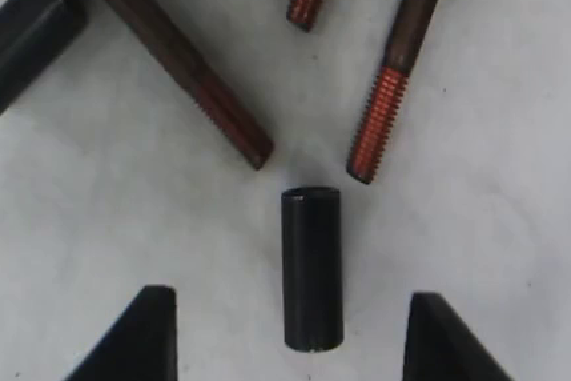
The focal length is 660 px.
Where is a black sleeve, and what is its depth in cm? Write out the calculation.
Pixel: (312, 269)
Opposite edges: (310, 186), (313, 352)
Apparent size = √((313 - 310)² + (352 - 186)²) = 166 px
Physical size ≈ 4.2 cm
Distance from the camera = focal length × physical size / apparent size = 660 × 4.2 / 166 = 16.7 cm
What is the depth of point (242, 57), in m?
0.171
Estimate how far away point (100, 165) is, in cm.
17.3
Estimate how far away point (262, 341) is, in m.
0.178
